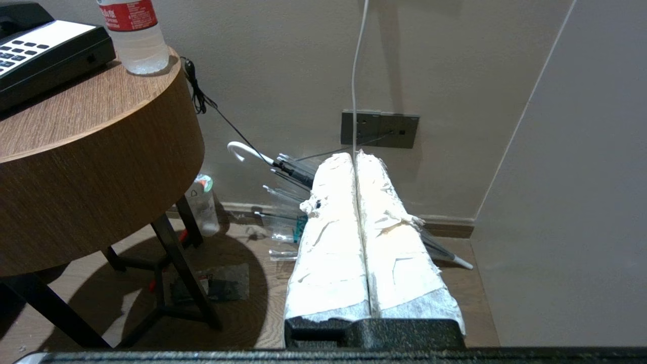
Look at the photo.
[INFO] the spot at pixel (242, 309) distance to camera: 83.1 centimeters
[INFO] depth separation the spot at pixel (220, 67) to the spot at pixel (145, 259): 21.9 centimeters
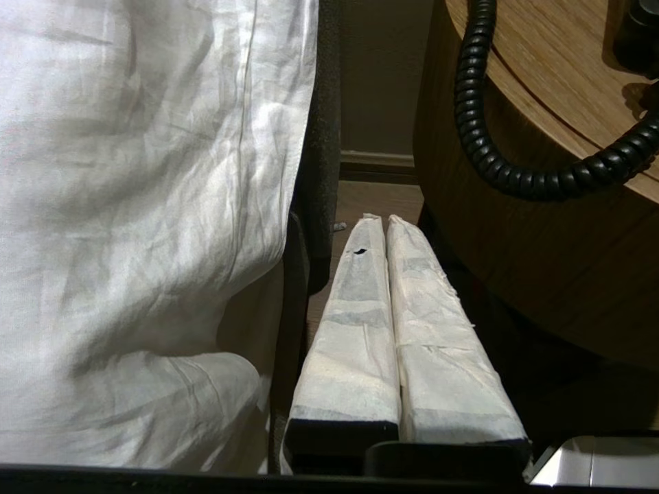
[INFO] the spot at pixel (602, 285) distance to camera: 25.4 centimeters
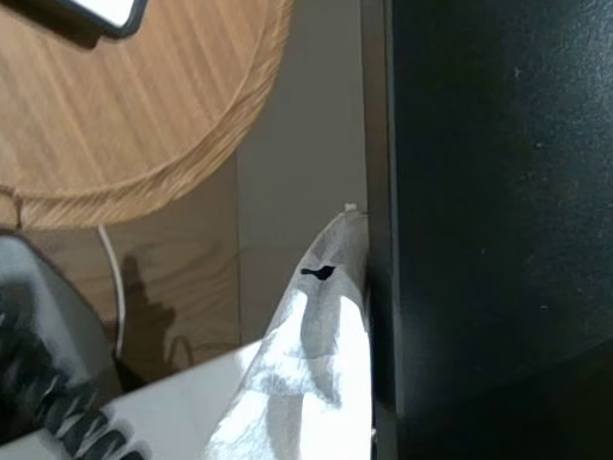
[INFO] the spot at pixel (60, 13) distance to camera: 38.6 centimeters
